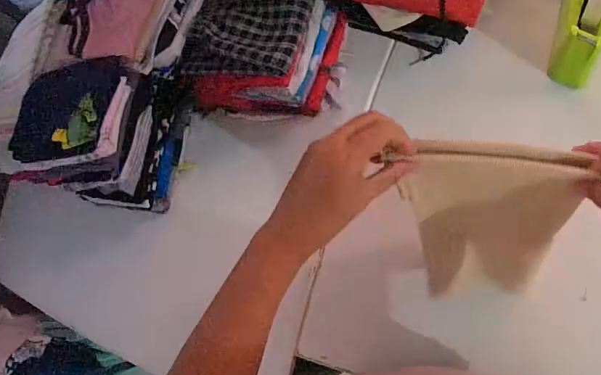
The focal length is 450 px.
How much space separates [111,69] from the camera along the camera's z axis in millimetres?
504

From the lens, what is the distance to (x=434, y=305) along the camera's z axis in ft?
1.70

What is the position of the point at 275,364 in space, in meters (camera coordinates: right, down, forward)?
(-0.042, 0.234, 0.570)

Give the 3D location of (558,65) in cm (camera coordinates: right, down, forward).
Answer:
(33.1, -18.3, 51.6)

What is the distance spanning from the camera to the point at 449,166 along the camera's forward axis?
0.35 metres

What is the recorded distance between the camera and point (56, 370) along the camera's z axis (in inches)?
29.92

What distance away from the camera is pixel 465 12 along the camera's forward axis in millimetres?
499

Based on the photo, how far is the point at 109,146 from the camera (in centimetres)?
52.1

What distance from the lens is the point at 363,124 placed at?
1.065 feet

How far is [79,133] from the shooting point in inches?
18.81

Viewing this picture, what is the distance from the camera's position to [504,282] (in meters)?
0.47
